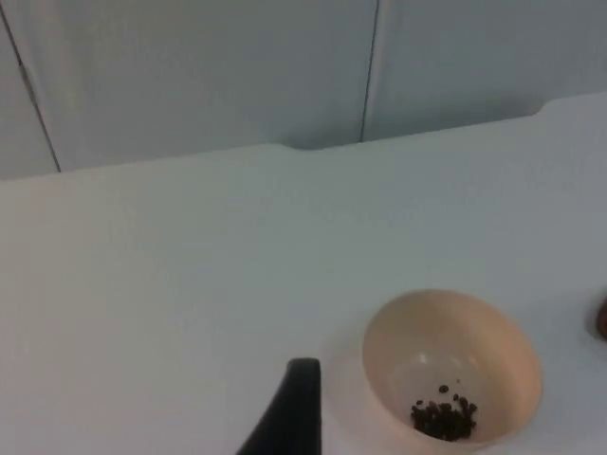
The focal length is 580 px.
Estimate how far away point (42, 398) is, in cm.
51.7
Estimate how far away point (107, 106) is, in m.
0.675
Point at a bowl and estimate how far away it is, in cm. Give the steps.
Position in the image: (432, 338)
Opposite edges: (389, 413), (513, 323)
Size in the image = √((513 − 389)² + (413 − 323)²) = 153 px
Physical size ≈ 13.3 cm
Depth = focal length × physical size ÷ size in the image = 580 × 13.3 ÷ 153 = 50.4 cm
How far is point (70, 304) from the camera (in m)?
0.586
